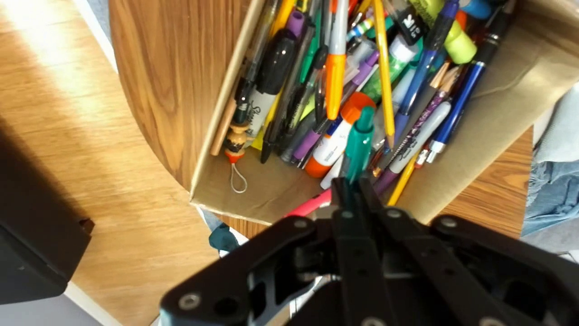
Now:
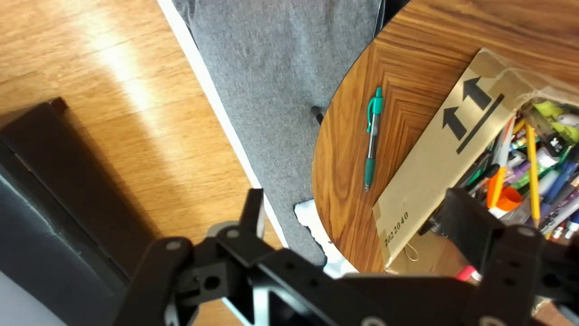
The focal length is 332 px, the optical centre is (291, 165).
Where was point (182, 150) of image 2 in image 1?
[76, 85]
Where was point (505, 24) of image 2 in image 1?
out of view
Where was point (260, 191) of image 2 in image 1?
moved
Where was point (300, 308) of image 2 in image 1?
on the gripper
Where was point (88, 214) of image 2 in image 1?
out of view
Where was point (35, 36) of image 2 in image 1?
out of view
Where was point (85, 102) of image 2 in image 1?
out of view
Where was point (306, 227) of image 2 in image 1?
hidden
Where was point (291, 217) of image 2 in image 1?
hidden
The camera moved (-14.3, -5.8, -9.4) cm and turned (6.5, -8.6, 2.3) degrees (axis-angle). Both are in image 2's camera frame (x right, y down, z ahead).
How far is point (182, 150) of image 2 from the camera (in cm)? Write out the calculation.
Same point in image 1: (76, 85)
Lens distortion: small
Corrected for the turn = (76, 85) rotated by (-6.5, 8.6, -2.3) degrees = (142, 136)
Shift in x = 142 - 182 = -40 px
Pixels from centre = 142 - 291 = -149 px
Depth = (focal length * move right - pixels from centre * move ahead) / shift = (332 * (-14.3) - (-149) * (-9.4)) / (-40) = (-4747.6 - 1400.6) / (-40) = -6148.2 / (-40) = 153.7 cm
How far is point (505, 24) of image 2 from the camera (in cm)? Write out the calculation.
Same point in image 1: out of view, so can't triangulate
Depth ≈ 31.7 cm
